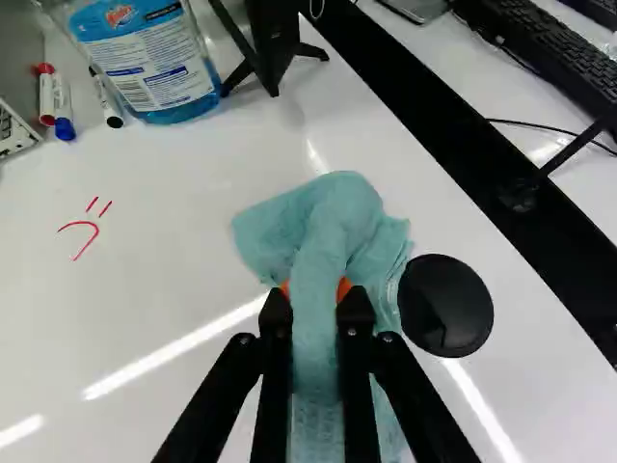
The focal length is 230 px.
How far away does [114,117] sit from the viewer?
10.56 inches

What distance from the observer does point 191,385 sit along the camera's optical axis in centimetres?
18.8

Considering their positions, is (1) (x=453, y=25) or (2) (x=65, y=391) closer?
(2) (x=65, y=391)

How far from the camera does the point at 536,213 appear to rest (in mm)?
251

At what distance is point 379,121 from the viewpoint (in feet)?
0.926

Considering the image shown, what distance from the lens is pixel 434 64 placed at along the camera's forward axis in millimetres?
311

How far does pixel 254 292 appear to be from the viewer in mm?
214

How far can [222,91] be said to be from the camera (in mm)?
286

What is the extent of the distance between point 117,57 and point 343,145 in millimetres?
232

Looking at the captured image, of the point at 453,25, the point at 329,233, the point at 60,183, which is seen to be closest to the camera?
the point at 329,233

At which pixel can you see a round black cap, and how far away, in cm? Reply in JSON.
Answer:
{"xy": [445, 305], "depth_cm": 20.7}

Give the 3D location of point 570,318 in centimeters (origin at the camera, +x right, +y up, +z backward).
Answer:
(23.4, -7.2, -20.5)

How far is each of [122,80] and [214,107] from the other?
9.2 cm

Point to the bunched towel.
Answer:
[333,217]

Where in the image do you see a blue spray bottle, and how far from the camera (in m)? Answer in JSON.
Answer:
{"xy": [149, 63], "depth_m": 0.216}

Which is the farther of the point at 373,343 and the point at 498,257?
the point at 498,257

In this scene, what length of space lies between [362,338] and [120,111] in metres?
0.380

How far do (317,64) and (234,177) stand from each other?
20.6 cm

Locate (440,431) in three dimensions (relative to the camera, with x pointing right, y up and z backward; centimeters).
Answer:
(4.5, -7.0, -8.3)

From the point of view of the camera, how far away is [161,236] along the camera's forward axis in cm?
23.2
